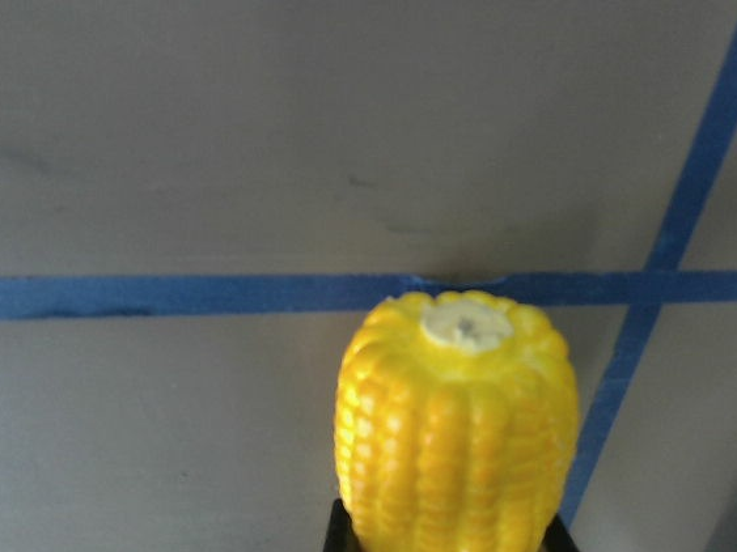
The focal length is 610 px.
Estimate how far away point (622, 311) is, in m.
0.16
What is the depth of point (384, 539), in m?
0.12
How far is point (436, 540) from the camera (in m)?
0.12
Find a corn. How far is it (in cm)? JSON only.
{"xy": [457, 419], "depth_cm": 10.9}
